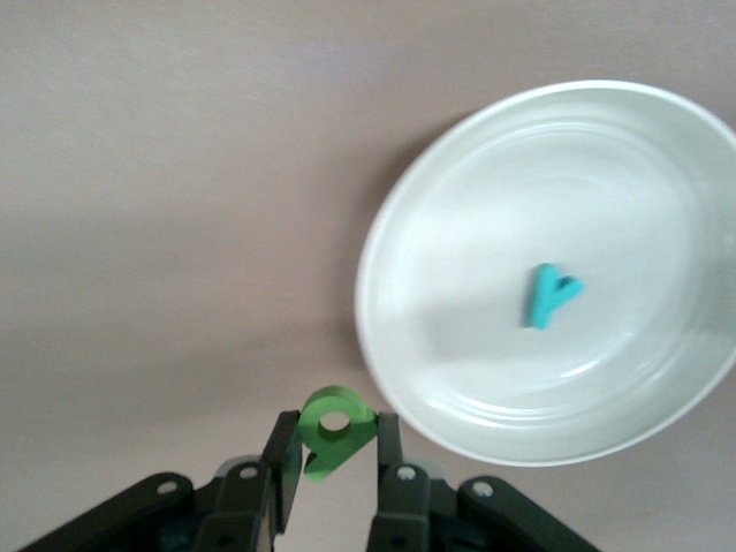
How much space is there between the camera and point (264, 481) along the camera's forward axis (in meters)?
0.114

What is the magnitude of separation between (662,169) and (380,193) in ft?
0.439

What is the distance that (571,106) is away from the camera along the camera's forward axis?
19.2 centimetres

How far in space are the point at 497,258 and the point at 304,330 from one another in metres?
0.108

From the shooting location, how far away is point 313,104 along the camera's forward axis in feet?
0.672

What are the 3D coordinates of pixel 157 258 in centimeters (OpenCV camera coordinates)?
(-10.8, -0.9, 22.8)

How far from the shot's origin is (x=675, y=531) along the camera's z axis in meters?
0.294

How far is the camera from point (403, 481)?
11.3 cm

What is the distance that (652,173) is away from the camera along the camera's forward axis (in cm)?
21.0

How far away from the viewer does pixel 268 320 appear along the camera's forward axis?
0.241 meters

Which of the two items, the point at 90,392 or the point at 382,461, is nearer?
the point at 382,461

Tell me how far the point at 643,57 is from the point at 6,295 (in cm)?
33.6

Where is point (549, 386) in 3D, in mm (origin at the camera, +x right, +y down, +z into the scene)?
(103, 63, 251)

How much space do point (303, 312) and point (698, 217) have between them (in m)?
0.203

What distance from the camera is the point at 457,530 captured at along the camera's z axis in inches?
4.12

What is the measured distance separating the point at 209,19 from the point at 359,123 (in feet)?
0.258

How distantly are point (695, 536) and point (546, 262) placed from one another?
0.233 m

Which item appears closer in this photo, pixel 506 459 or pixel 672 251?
pixel 672 251

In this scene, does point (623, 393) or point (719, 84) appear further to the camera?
point (623, 393)

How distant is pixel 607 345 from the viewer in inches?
9.60

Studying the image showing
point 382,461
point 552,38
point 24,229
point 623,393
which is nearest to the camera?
point 382,461

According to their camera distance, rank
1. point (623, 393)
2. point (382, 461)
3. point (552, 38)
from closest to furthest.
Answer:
point (382, 461)
point (552, 38)
point (623, 393)

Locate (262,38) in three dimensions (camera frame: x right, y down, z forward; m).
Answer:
(-0.047, -0.105, 0.196)
